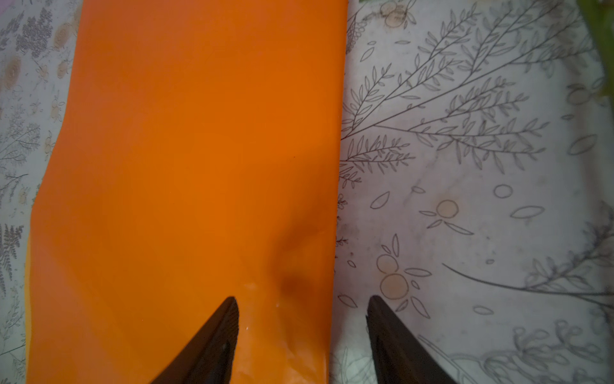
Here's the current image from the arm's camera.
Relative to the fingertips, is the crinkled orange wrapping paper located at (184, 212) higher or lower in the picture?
higher
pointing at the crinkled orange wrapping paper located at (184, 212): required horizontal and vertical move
2.9 inches to the left, 0.5 inches up
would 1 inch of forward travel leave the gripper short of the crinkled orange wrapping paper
yes
